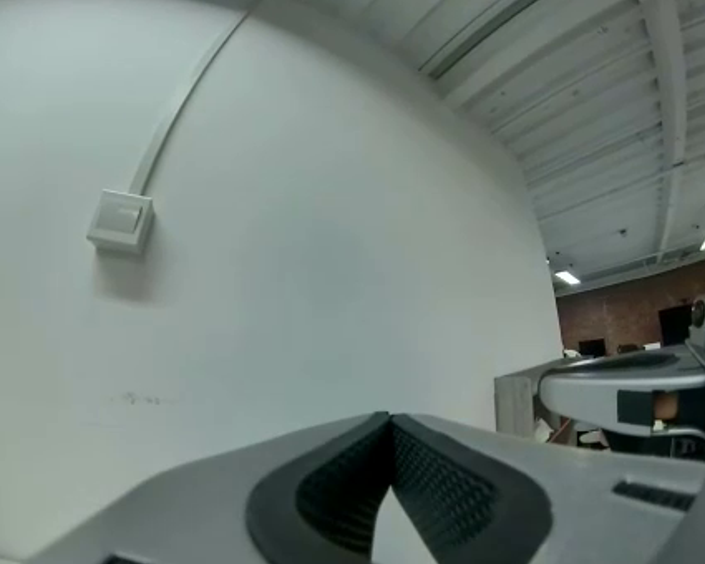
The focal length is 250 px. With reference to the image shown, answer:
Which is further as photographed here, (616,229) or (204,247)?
(616,229)

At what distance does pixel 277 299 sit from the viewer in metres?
0.445

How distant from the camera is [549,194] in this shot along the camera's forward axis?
171.6 cm

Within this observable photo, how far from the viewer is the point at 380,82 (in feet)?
2.736

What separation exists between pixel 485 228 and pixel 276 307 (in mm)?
876

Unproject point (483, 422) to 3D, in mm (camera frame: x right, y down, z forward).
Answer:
(387, 428, 626)

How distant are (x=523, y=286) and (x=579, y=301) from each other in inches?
156.54

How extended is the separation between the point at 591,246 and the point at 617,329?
190.4cm

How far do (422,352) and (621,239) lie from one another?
11.196 ft

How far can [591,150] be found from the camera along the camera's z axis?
4.022 feet

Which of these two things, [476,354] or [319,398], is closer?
[319,398]

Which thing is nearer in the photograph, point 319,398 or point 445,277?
point 319,398

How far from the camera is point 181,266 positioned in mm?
381

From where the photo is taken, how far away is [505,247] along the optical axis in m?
0.986

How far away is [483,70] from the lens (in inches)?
39.72

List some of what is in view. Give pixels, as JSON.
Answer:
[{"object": "wall switch", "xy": [120, 221]}]

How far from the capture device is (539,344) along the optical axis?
962mm

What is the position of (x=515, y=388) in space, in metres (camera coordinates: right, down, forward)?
(0.513, 0.344, 0.655)
